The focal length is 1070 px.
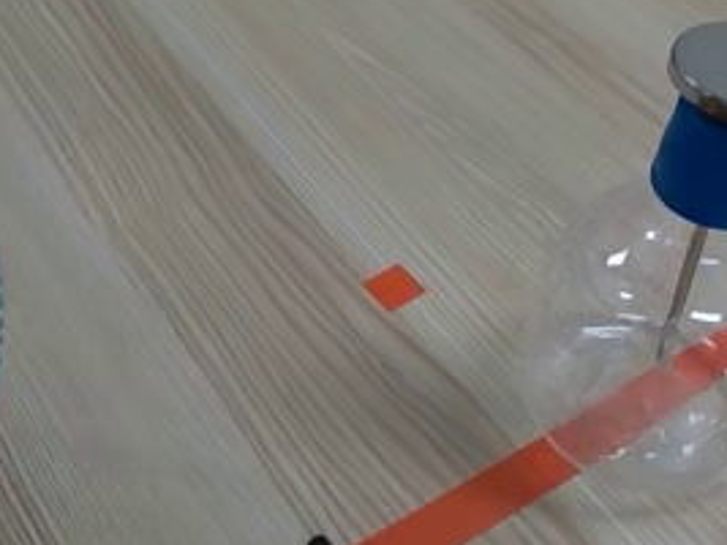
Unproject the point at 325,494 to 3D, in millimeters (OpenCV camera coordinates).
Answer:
(-12, 76, 375)

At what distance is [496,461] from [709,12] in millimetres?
340

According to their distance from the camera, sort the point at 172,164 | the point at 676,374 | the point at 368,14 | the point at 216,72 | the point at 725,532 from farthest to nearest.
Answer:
the point at 368,14
the point at 216,72
the point at 172,164
the point at 725,532
the point at 676,374

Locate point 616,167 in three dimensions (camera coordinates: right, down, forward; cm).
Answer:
(12.1, -5.0, 49.7)

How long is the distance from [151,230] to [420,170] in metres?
0.122

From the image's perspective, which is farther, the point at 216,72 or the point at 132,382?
the point at 216,72

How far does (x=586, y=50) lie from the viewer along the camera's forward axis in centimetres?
56.4

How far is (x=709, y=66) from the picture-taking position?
28.7 cm

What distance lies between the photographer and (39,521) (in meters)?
0.370

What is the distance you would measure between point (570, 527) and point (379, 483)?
68 millimetres

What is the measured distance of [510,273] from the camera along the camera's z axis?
1.471ft

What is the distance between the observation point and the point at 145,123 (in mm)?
516

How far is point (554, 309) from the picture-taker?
1.158 feet

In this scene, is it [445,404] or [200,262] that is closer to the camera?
[445,404]

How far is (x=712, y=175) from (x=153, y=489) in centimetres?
21.4

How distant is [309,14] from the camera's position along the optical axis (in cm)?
58.1

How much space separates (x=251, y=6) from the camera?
0.586m

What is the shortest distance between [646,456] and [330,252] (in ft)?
0.557

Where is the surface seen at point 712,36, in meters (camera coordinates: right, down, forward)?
(0.101, -0.069, 0.299)

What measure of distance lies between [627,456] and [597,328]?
0.158ft

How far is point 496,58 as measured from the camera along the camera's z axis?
1.831ft

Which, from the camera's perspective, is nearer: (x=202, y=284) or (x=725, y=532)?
(x=725, y=532)

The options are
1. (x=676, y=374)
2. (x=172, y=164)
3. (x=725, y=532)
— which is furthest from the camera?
(x=172, y=164)
